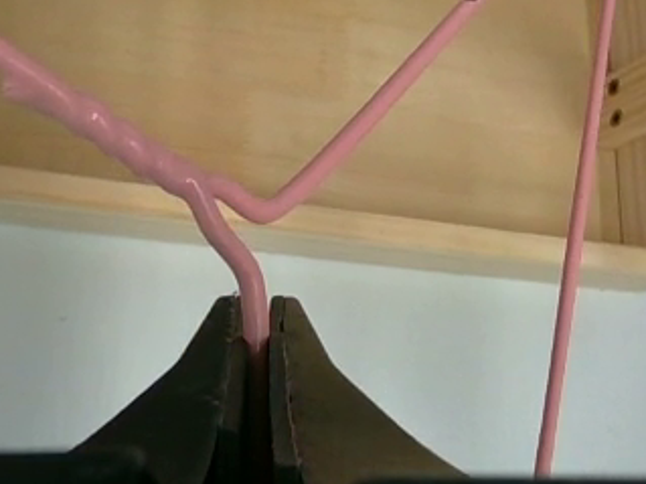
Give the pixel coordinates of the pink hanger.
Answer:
(391,94)

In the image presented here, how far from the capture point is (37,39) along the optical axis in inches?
16.91

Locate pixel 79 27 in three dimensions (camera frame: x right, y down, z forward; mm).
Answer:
(-140, -123, 440)

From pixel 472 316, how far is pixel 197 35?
0.238 m

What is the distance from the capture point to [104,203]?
37.9 cm

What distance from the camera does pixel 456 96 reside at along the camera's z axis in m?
0.520

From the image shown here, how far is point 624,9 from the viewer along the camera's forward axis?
0.556m

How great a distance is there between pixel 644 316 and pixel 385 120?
0.709 ft

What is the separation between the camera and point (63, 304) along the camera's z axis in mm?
410

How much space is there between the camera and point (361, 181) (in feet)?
1.583

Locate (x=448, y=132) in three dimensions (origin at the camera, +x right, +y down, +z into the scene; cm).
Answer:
(7.9, -7.0, 51.2)

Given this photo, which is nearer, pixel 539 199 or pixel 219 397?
pixel 219 397

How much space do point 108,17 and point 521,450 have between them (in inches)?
13.91

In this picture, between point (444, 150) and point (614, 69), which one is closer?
point (444, 150)

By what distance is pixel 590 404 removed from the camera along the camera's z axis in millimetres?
509

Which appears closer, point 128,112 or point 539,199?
point 128,112

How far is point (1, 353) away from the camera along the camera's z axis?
393mm

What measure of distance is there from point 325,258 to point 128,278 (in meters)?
0.114
